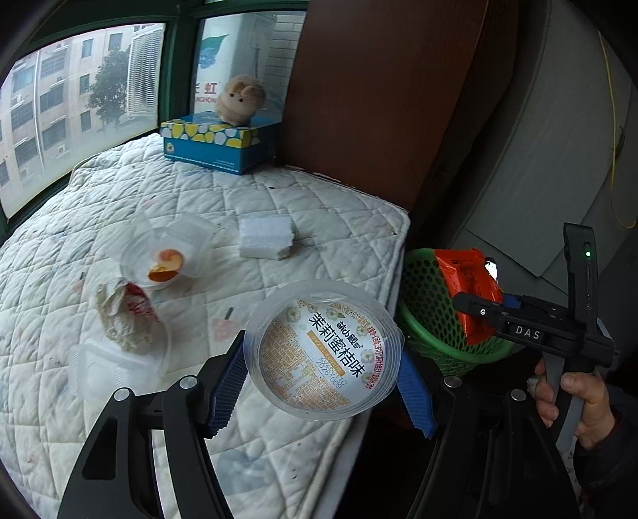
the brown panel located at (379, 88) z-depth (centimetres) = 32.2
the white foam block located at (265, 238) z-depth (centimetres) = 27.4
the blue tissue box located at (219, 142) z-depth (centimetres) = 36.6
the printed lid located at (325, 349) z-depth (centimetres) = 10.2
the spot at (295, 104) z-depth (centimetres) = 38.8
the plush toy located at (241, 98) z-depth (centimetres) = 31.7
